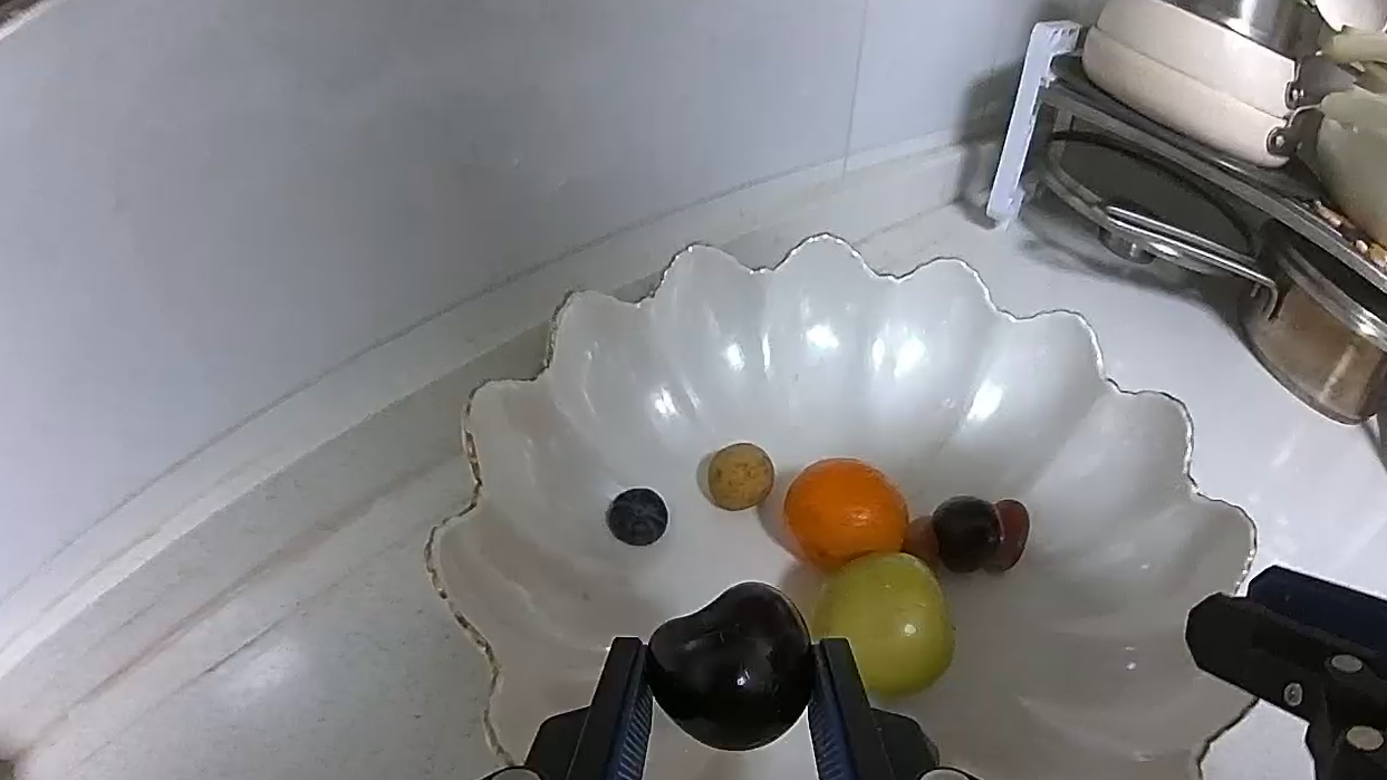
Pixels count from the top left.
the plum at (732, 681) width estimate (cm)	3
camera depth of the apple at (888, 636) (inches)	8
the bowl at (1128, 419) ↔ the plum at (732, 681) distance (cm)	24
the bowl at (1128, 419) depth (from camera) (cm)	26
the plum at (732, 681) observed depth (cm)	11
